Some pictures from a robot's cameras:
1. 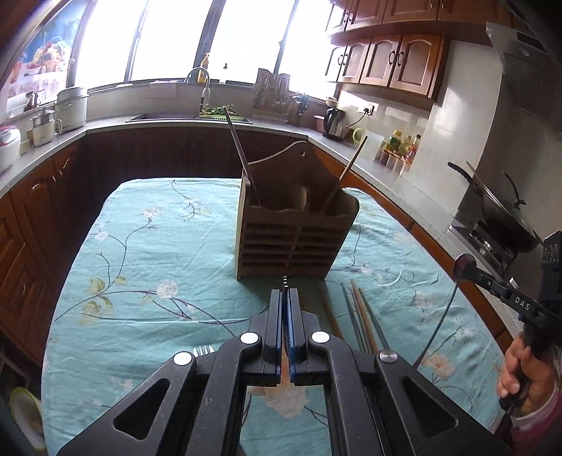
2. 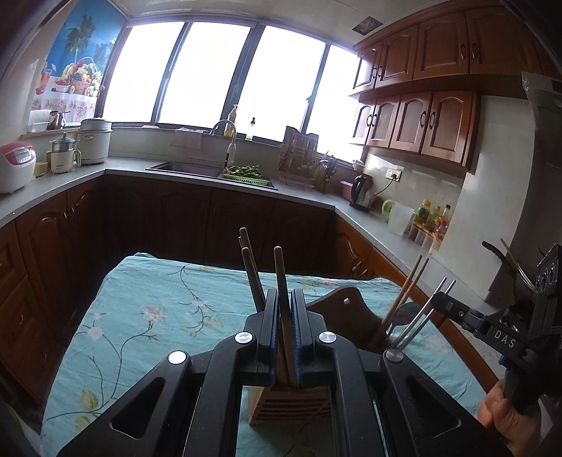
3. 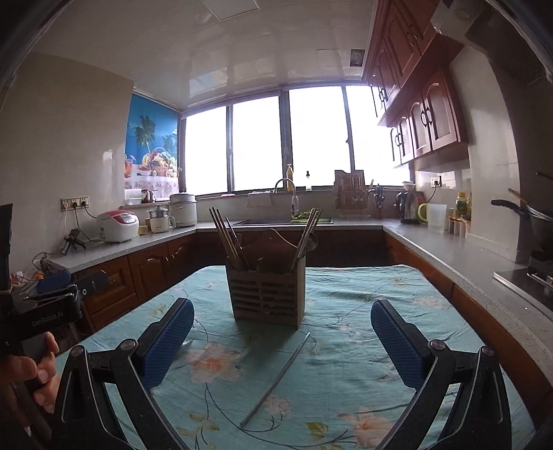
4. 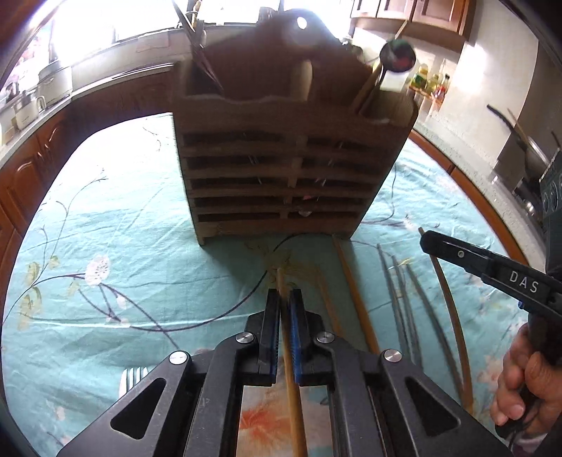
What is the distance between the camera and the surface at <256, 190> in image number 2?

45.1 inches

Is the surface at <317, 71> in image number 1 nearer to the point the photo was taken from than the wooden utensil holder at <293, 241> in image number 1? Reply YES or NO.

NO

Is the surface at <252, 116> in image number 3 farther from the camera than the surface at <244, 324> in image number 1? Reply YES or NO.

YES

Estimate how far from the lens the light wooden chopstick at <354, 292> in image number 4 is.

6.8 inches

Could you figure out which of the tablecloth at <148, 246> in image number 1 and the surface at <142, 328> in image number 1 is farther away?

The tablecloth at <148, 246> in image number 1

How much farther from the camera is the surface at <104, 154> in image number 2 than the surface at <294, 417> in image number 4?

36.2 inches

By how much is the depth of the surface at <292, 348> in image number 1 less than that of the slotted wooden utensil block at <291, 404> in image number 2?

3.7 inches

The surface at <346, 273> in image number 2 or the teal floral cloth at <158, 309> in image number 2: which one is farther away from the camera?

The surface at <346, 273> in image number 2

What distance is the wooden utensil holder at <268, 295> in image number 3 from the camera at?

14.5 inches

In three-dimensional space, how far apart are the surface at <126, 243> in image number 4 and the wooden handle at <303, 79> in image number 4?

7.5 inches

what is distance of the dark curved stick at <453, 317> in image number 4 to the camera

6.8 inches

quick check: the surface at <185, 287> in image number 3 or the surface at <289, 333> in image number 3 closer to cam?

The surface at <289, 333> in image number 3

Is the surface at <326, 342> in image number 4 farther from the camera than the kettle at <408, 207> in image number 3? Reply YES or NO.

NO

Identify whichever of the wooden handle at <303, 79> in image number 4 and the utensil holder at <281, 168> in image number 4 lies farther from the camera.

The utensil holder

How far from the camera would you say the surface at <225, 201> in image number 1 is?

18.5 inches

